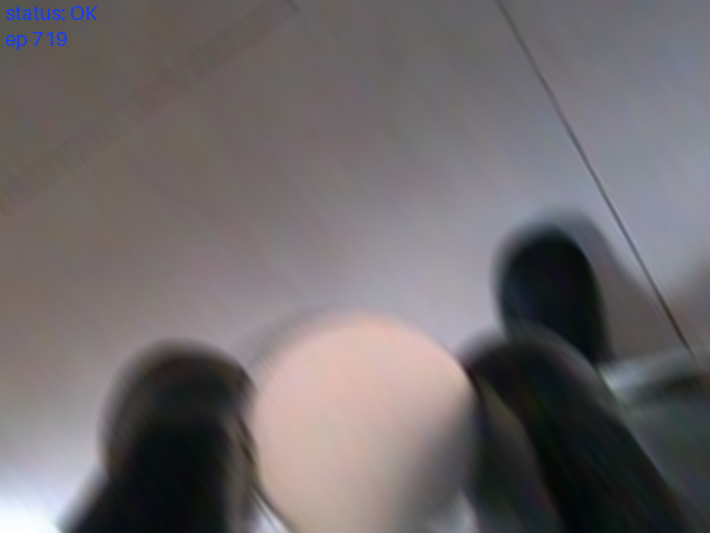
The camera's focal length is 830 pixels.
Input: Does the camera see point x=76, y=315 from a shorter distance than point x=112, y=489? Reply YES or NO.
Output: NO.
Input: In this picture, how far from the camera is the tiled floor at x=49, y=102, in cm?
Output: About 63.1 cm.
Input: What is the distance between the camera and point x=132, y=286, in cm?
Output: About 64.0 cm.
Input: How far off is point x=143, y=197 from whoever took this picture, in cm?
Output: About 63.0 cm.
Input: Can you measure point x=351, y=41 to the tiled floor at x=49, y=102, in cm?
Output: About 23.5 cm.
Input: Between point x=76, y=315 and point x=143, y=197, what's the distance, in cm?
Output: About 11.3 cm.
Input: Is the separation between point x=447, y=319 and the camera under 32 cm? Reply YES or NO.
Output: NO.
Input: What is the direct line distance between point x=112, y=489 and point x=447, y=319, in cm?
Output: About 55.0 cm.
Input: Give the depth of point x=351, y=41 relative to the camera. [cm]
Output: About 59.9 cm.
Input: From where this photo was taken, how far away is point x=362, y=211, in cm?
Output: About 61.0 cm.
